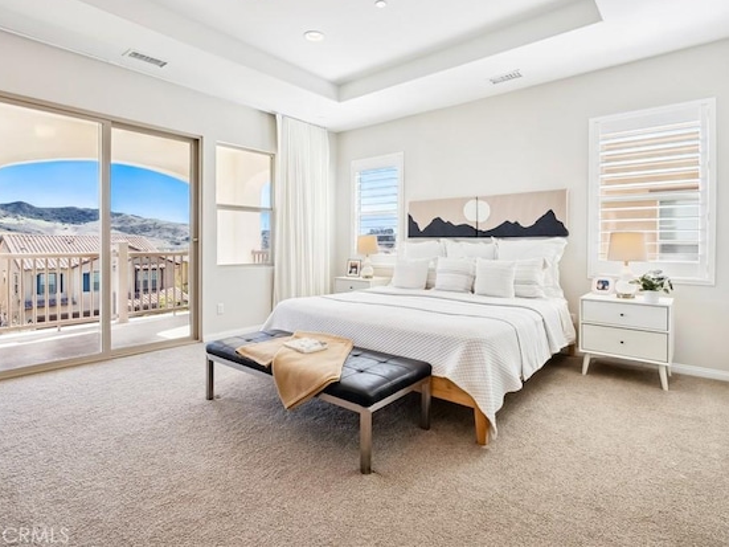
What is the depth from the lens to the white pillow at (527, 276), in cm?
363.7
